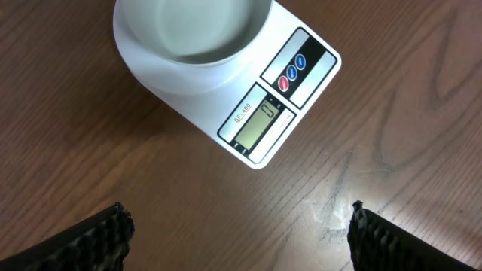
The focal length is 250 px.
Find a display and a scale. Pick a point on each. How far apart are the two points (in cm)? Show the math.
Display: at (266, 112), depth ≈ 25.3 cm
Scale: at (246, 98), depth ≈ 25.0 cm
Gap across the image ≈ 2.5 cm
Depth gap = 25.3 - 25.0 = 0.3 cm
Total distance = √(gap across the image² + depth gap²) = √(2.5² + 0.3²) = 2.5 cm
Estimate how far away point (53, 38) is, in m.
0.271
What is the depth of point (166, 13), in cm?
23.0
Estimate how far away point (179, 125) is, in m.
0.270
